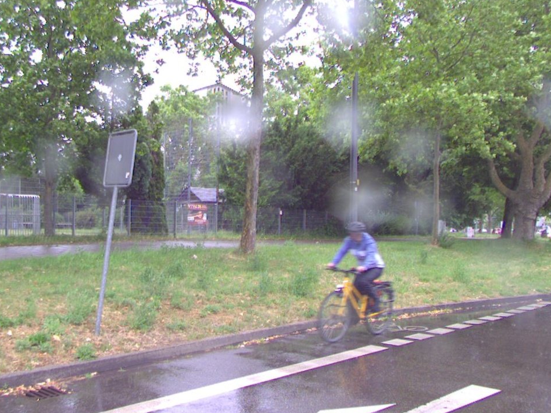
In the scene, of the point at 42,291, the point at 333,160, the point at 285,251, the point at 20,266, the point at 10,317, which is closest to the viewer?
the point at 10,317

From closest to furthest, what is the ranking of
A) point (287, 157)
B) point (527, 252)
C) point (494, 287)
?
1. point (494, 287)
2. point (527, 252)
3. point (287, 157)

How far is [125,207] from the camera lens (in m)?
23.1

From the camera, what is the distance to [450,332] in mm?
9133

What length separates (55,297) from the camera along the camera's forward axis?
7.87 metres

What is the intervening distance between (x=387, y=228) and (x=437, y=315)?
1284 inches

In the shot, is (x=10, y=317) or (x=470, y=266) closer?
(x=10, y=317)

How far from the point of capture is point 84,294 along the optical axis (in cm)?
753

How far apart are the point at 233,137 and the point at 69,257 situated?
1941cm

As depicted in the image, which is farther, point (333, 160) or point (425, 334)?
point (333, 160)

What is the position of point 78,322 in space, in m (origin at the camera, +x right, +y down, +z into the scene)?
(-2.49, 1.42, 6.94)

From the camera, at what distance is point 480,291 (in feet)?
44.5

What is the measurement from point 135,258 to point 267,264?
297 centimetres

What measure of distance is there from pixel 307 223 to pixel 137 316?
82.4 feet

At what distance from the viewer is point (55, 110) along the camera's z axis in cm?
1709

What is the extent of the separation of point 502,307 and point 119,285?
28.5 feet

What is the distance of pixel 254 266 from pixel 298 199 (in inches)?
685

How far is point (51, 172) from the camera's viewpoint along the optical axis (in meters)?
18.9

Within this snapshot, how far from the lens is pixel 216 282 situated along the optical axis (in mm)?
10526

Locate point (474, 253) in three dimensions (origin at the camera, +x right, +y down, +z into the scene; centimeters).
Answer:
(729, 173, 2338)

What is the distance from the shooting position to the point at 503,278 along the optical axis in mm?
15869

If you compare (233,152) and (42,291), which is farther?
(233,152)

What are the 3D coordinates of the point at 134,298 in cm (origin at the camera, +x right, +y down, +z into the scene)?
(-209, 132, 830)
